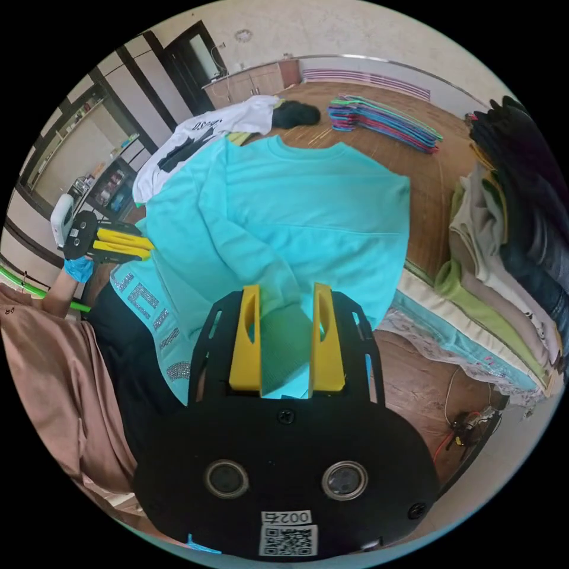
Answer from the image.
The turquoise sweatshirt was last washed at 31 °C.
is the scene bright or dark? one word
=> Bright
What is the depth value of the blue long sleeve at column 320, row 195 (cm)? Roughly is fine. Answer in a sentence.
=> The camera sees the blue long sleeve at column 320, row 195 at a depth of 29 cm.
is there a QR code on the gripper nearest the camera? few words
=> Yes, there is one.
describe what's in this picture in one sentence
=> A fisheye view past a black gripper with yellow fingers shows a turquoise sweatshirt laid out among other clothes and a stack of colorful hangers, with a second similar gripper at the left.
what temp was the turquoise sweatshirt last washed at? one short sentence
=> It was last washed at 31 °C.
